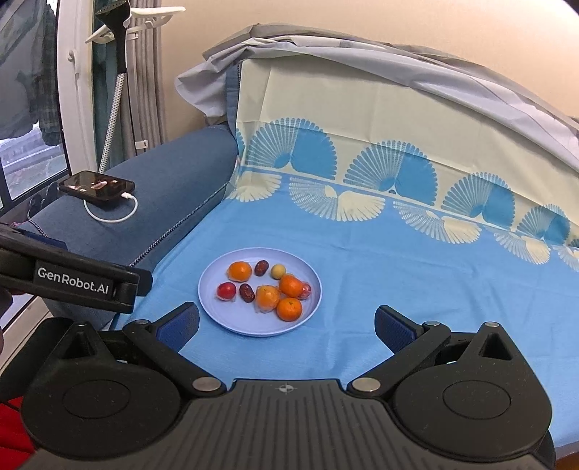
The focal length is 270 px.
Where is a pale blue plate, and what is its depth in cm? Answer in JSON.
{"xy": [238, 315], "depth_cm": 39.9}
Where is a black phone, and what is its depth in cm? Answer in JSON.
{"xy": [97, 188], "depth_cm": 36.9}
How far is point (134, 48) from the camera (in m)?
0.610
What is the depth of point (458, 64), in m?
0.570
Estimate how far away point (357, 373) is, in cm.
32.1
